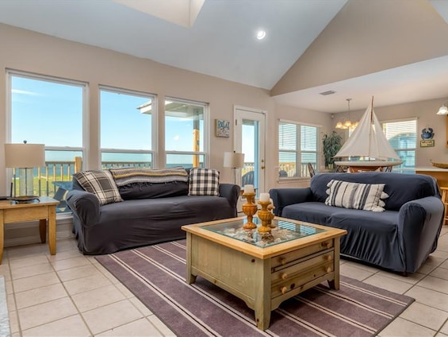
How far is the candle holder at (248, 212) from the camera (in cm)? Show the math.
Opposite edges: (249, 192), (249, 229)
Real span ≈ 27.6 cm
Span in the image = 229 − 192 = 37 px
Focal length ≈ 280 px
Distance from the camera = focal length × real span ÷ span in the image = 280 × 27.6 ÷ 37 = 208.9 cm
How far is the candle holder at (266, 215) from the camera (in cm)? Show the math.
Opposite edges: (265, 201), (265, 233)
Real span ≈ 22.7 cm
Span in the image = 233 − 201 = 32 px
Distance from the camera = focal length × real span ÷ span in the image = 280 × 22.7 ÷ 32 = 198.6 cm
